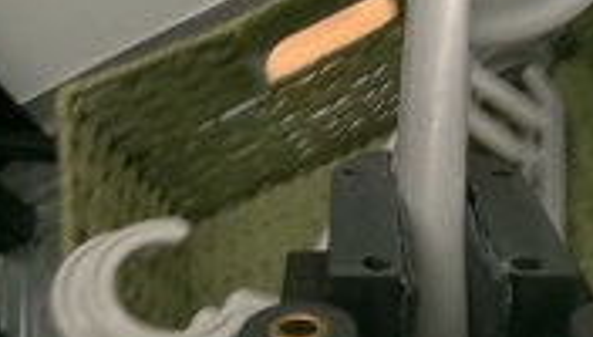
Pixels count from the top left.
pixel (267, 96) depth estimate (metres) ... 0.39
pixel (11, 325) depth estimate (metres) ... 1.31
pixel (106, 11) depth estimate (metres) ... 1.48
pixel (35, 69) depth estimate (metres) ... 1.51
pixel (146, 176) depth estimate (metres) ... 0.41
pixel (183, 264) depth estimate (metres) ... 0.41
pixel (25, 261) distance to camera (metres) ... 1.40
